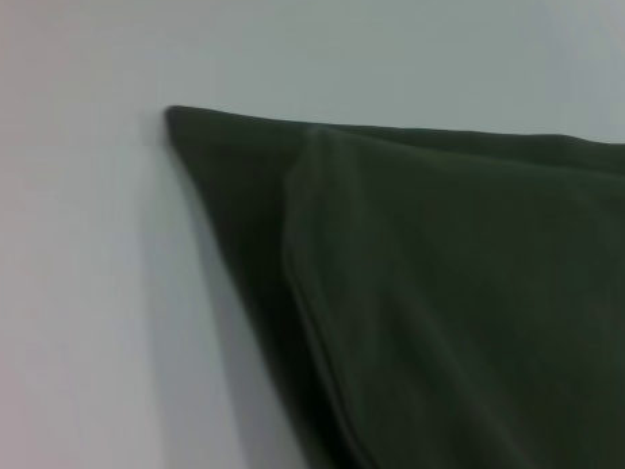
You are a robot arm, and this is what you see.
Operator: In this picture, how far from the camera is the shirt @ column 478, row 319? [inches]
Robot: 11.9 in.
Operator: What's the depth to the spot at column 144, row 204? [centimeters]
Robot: 28.9 cm.
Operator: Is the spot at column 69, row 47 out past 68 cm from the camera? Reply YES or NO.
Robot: NO.
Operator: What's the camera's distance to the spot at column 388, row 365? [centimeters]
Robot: 26.9 cm.
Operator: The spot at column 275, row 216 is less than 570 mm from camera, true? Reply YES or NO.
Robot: YES.
